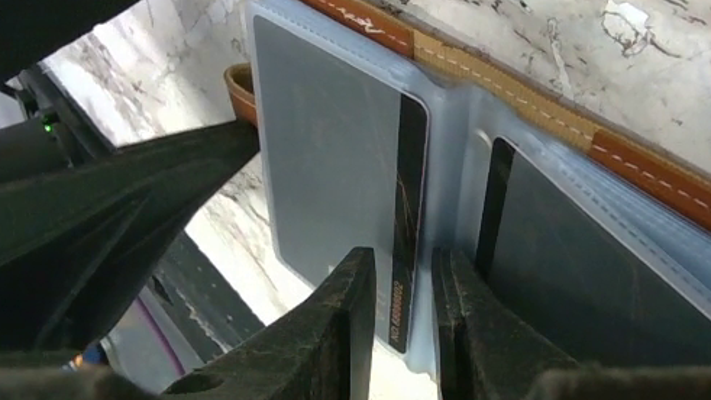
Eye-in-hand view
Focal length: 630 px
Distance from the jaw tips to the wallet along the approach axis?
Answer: approximately 8 mm
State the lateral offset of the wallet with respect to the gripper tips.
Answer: 5 mm right
